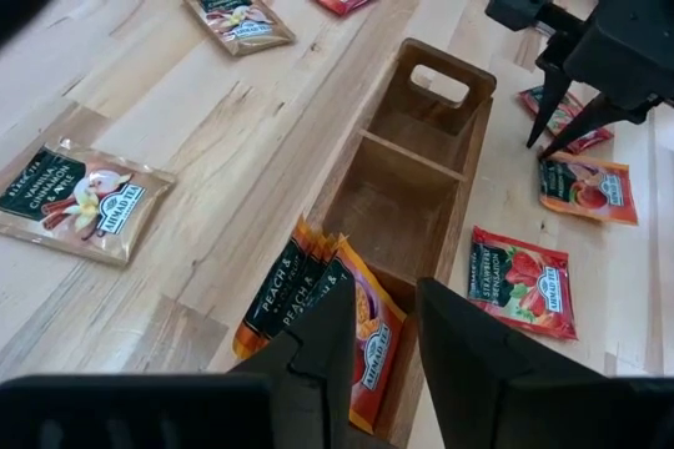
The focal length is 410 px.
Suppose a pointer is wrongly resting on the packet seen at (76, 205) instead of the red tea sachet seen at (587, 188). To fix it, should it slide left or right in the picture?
right
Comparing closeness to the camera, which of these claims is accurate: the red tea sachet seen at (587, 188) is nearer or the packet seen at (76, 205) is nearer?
the packet is nearer
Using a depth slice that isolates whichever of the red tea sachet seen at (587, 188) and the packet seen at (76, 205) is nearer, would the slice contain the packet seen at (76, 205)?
yes
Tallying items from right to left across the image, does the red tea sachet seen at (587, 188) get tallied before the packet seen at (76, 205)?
yes
